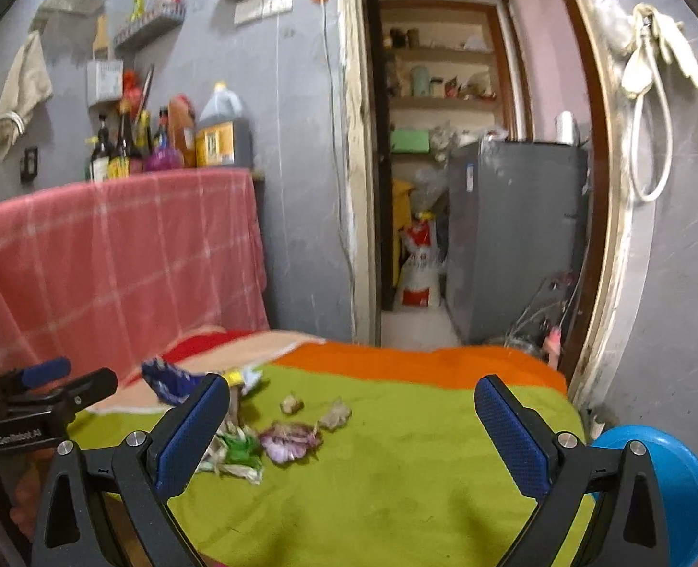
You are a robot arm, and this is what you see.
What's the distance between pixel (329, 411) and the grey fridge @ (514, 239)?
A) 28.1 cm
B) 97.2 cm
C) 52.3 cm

B) 97.2 cm

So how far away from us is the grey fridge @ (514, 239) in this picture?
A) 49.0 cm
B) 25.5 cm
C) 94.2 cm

C) 94.2 cm

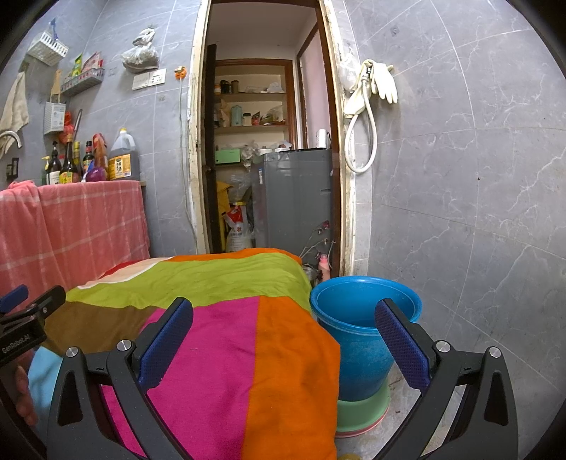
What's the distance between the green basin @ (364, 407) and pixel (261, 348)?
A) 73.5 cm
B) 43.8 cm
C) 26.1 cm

B) 43.8 cm

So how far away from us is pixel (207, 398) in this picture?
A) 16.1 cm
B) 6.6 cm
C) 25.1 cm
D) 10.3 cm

A) 16.1 cm

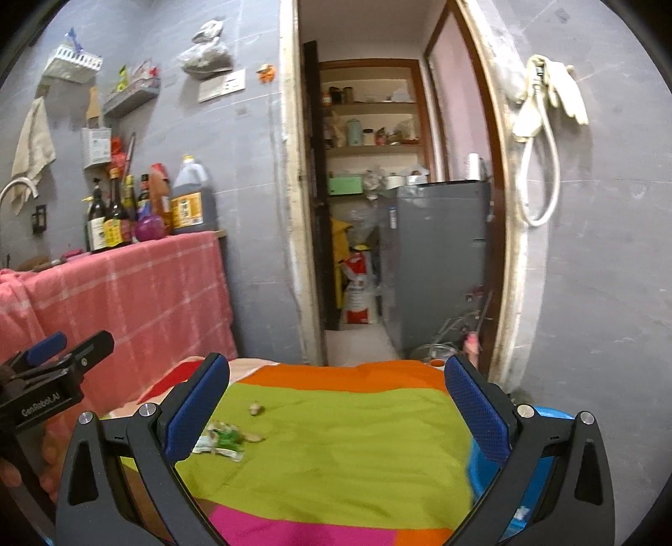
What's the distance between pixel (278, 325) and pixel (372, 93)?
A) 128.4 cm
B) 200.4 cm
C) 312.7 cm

B) 200.4 cm

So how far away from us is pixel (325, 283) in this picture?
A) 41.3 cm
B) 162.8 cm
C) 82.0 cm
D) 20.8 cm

B) 162.8 cm

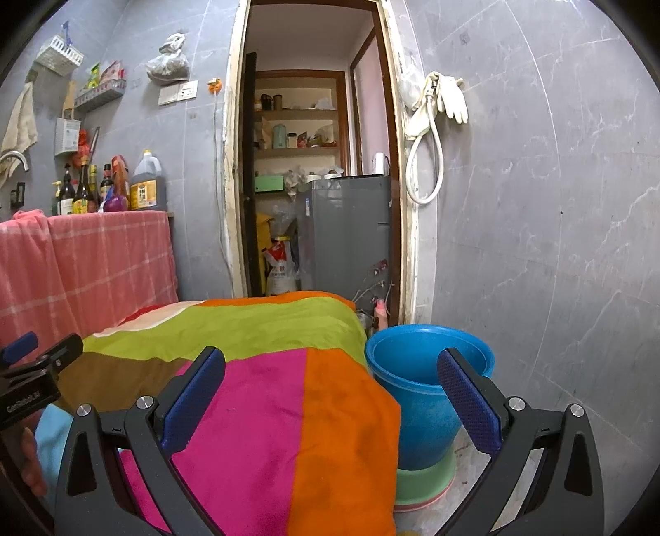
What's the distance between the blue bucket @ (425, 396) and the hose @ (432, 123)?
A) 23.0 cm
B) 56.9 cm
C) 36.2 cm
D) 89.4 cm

D) 89.4 cm

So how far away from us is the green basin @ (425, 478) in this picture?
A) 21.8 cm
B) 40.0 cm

B) 40.0 cm

